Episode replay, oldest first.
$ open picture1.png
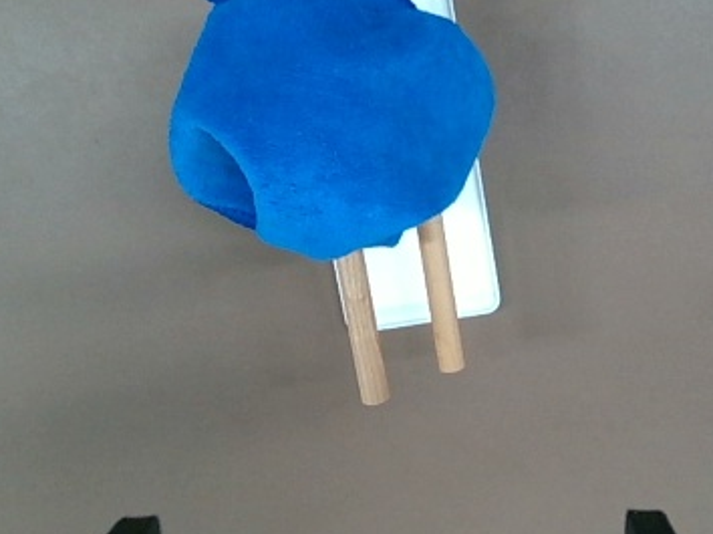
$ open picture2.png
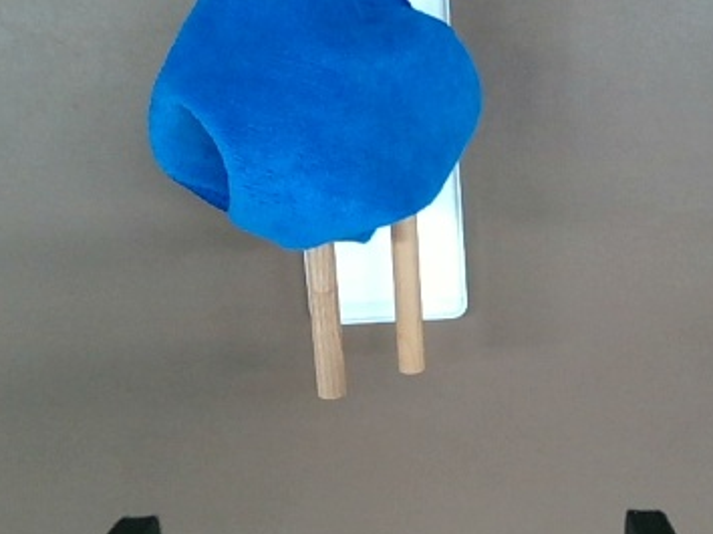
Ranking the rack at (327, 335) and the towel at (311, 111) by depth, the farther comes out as the rack.
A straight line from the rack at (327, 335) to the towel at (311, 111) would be 12.4 centimeters long.
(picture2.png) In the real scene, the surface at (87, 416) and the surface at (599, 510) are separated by 36.8 centimeters, point to point.
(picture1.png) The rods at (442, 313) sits 42.6 centimeters from the camera.
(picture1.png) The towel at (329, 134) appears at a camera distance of 33.7 centimeters.
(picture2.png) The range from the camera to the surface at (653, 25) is 47.0 centimeters.
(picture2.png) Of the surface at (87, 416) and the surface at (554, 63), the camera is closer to the surface at (554, 63).
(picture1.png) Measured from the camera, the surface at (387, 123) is 35.3 centimeters away.
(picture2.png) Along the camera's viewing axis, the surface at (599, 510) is 54.9 centimeters out.
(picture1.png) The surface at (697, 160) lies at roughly 48.5 centimeters from the camera.
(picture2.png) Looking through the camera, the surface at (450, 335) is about 53.2 centimeters away.
